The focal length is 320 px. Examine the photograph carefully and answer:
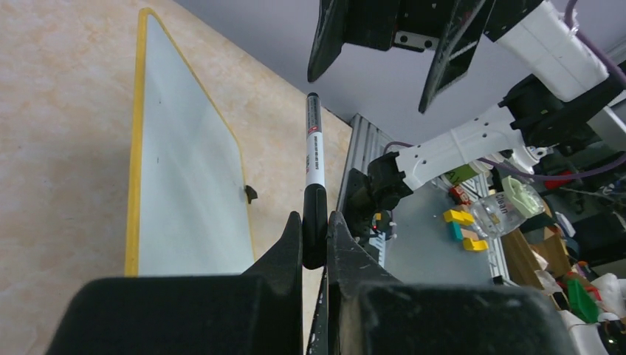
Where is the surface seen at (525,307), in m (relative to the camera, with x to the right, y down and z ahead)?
(0.021, 0.013, 0.031)

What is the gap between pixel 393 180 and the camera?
0.566 metres

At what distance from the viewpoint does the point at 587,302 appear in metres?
2.296

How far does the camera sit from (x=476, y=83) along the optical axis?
78.2cm

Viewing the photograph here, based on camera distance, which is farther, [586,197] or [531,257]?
[586,197]

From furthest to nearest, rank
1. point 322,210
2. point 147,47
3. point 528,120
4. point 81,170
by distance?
point 528,120 > point 81,170 > point 147,47 > point 322,210

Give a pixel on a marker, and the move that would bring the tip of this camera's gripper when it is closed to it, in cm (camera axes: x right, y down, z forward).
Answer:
(314, 159), offset (-0.2, -2.9, 2.3)

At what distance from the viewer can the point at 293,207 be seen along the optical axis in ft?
1.958

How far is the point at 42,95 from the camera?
0.439 m

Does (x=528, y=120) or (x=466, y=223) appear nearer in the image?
(x=528, y=120)

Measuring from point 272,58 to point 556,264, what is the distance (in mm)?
2729

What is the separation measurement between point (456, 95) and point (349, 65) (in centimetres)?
28.3

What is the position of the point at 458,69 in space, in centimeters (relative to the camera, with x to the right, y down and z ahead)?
(10.5, -8.0, 23.6)

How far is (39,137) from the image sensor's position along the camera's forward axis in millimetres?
410

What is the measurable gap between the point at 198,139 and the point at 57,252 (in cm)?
20.7

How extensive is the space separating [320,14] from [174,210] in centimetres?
18.8

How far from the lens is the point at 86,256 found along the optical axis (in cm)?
37.4

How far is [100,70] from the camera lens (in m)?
0.509
